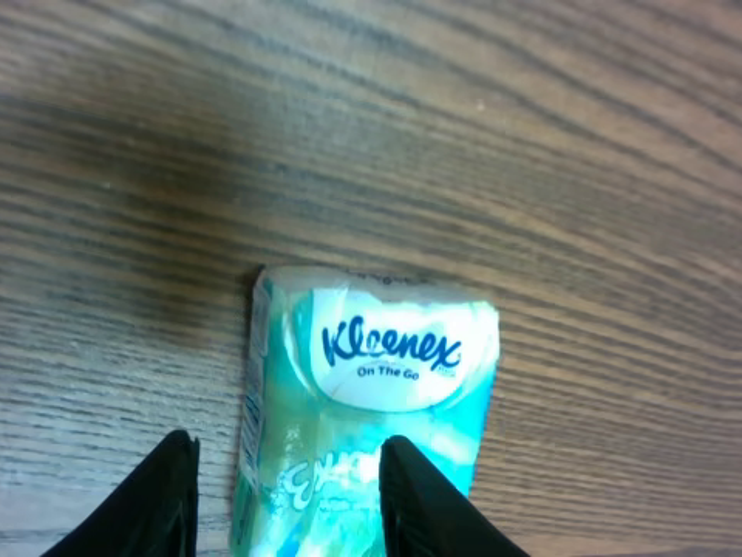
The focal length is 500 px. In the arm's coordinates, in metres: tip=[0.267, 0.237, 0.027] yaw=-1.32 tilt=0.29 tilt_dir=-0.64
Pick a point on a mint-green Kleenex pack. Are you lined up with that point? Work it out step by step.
Mint-green Kleenex pack: at (374, 347)
Spot straight below the gripper: (294, 439)
Error right in the picture ~ 0.017 m
Error up in the picture ~ 0.018 m
Picture right, in the arm's axes = (cos(yaw), sin(yaw)) = (cos(-1.32), sin(-1.32)) = (0.248, -0.969)
Picture up, in the arm's axes = (-sin(yaw), cos(yaw)) = (0.969, 0.248)
Move = error right * picture right + error up * picture up = 0.017 * (0.248, -0.969) + 0.018 * (0.969, 0.248) = (0.022, -0.012) m
Target = tip + move = (0.267, 0.237) + (0.022, -0.012) = (0.289, 0.225) m
Distance to move = sqrt(0.022**2 + (-0.012)**2) = 0.025 m
Lined up (within 0.02 m)? 0.025 >= 0.02, so no
